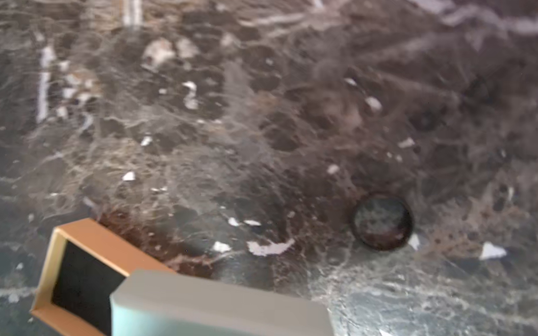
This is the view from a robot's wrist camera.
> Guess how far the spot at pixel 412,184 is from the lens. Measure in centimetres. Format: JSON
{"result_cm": 15.4}
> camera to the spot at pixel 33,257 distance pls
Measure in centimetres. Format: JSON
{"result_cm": 18.0}
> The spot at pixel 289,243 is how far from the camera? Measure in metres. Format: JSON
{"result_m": 0.160}
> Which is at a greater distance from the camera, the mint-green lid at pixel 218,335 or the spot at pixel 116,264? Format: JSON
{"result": "spot at pixel 116,264"}
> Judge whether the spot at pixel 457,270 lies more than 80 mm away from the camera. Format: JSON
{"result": true}
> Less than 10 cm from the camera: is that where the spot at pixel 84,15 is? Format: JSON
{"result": false}
